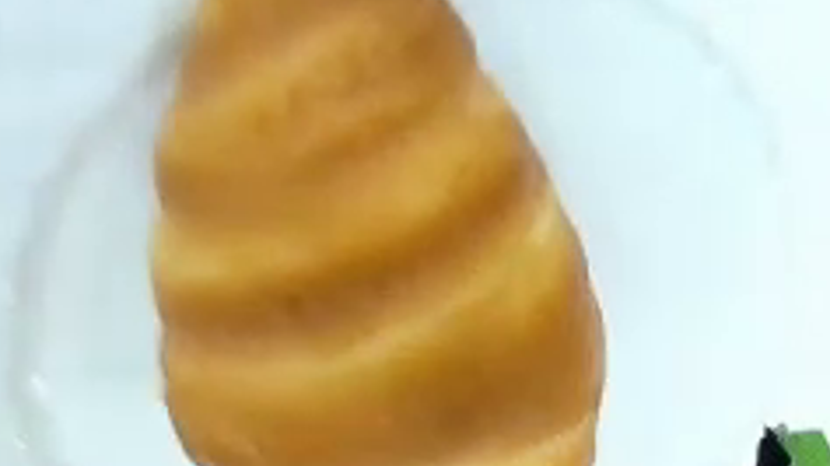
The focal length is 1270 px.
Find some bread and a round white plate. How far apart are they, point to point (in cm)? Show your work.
Bread: pixel (386, 352), depth ≈ 17.5 cm
Round white plate: pixel (719, 40), depth ≈ 20.8 cm
Difference across the image ≈ 7.6 cm
Depth difference = 20.8 − 17.5 = 3.3 cm
Total distance = √(difference across the image² + depth difference²) = √(7.6² + 3.3²) = 8.3 cm
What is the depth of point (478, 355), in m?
0.176
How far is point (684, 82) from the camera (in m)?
0.211
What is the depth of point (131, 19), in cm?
19.3
